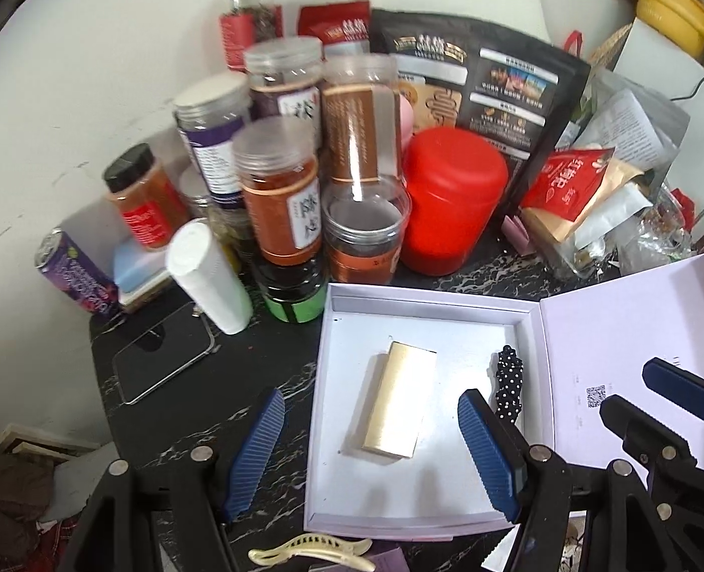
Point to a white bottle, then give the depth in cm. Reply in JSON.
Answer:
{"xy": [209, 277], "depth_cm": 23.5}

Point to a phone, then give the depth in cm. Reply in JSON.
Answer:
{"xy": [164, 352], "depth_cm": 30.6}

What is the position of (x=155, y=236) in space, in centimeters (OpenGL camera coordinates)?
(-21.3, 5.7, -28.4)

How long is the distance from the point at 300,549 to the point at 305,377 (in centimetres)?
17.4

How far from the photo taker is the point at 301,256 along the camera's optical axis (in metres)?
0.267

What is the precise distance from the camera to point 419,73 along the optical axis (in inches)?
10.62

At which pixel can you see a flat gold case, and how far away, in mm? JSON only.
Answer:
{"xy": [399, 407], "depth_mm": 247}

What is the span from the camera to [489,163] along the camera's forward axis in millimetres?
248

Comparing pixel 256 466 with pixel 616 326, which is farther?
pixel 616 326

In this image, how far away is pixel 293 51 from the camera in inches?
6.85

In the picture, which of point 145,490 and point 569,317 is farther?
point 569,317

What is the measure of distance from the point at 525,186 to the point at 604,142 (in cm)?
21.0

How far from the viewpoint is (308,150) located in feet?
0.654

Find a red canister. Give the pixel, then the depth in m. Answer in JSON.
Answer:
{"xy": [450, 202], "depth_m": 0.257}

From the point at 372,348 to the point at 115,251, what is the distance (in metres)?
0.347

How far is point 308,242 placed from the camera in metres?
0.257

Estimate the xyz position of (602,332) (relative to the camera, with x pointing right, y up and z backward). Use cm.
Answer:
(23.7, -3.9, -21.8)

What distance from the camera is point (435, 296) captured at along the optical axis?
292 millimetres

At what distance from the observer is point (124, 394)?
0.906 feet

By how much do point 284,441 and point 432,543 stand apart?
182 mm

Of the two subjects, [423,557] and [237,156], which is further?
[423,557]

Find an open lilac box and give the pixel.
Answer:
(325,372)

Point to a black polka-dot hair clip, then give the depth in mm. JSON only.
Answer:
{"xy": [510, 380], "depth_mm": 272}
